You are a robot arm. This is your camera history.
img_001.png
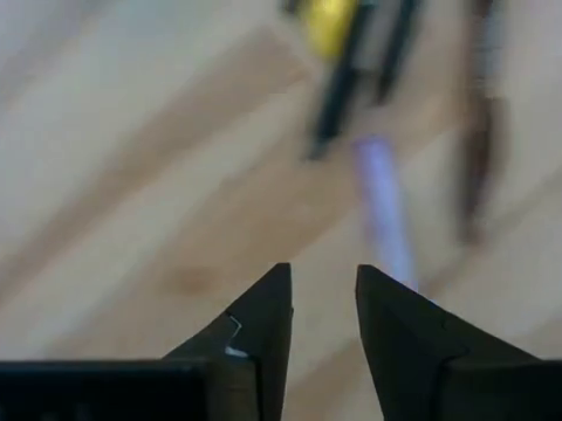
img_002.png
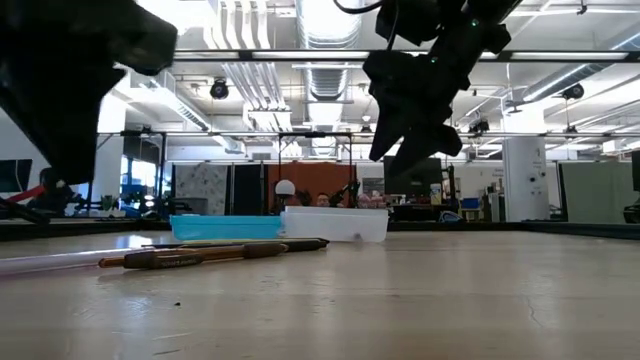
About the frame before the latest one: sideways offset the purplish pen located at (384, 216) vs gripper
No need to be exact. right 0.03m
